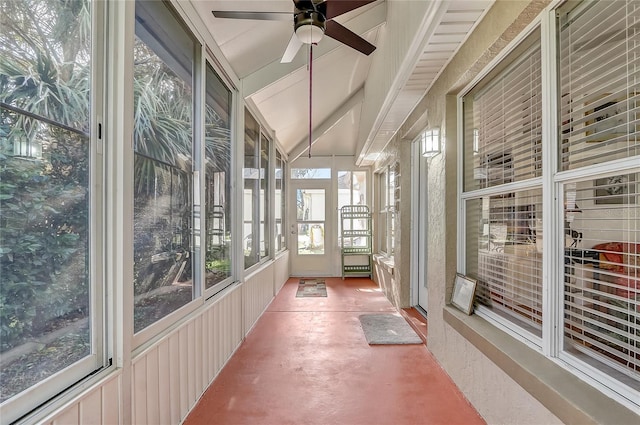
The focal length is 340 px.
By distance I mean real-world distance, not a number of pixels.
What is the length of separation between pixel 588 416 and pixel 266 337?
9.19 feet

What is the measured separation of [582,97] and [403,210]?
2.97 meters

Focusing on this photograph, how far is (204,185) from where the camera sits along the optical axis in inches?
97.0

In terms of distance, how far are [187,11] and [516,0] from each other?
74.5 inches

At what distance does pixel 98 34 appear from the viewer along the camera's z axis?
1.40 meters

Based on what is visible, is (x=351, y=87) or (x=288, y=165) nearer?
(x=351, y=87)

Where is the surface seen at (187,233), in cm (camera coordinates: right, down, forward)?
(-89, 14, 225)

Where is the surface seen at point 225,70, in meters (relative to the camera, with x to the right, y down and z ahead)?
(-0.81, -1.22, 2.88)

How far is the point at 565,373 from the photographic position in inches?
58.7

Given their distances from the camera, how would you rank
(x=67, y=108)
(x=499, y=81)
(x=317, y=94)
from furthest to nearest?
(x=317, y=94) → (x=499, y=81) → (x=67, y=108)

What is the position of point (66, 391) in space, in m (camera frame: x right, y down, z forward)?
(-0.90, 0.64, 1.19)

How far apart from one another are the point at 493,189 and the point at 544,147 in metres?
0.57

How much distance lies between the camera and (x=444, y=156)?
2.68 m

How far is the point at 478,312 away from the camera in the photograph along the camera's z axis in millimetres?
2348

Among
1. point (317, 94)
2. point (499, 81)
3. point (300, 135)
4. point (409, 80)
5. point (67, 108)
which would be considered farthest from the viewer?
point (300, 135)

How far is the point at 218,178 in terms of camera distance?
9.46ft

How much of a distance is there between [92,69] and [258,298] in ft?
10.7

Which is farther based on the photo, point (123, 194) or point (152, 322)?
point (152, 322)

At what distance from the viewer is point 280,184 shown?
650cm

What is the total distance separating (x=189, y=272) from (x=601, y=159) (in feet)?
7.64

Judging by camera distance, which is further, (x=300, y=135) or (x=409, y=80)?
(x=300, y=135)

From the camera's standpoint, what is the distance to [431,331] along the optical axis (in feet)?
9.99

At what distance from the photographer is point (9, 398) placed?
1.02m
